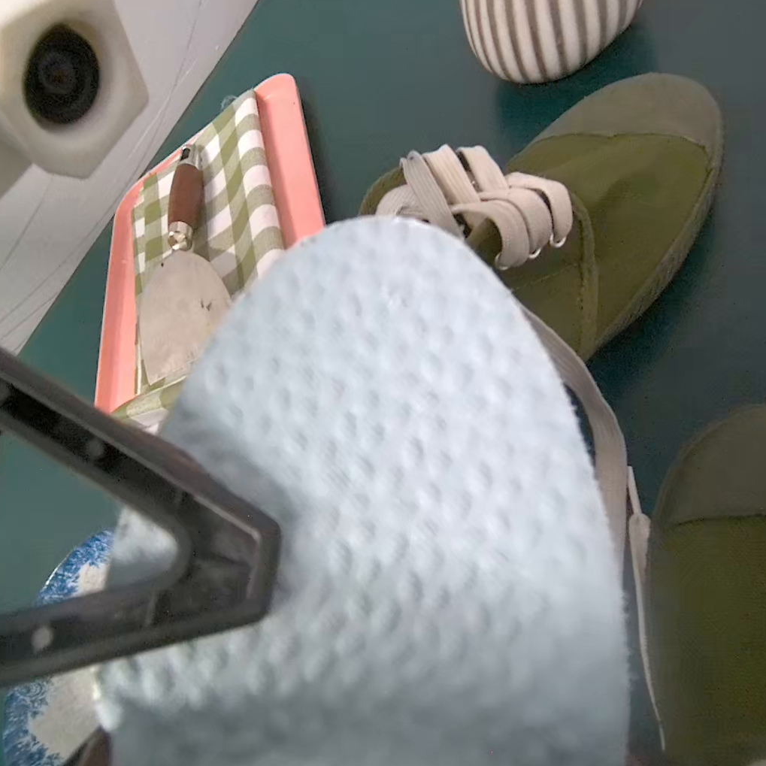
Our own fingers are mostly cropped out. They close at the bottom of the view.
How far forward of the tool tip is the insole at (387, 454), along the tool axis? No need to be exact.
6 mm
In its own camera frame, must the tool tip rise or drop to point straight at the insole at (387, 454)?
a. up b. down
a
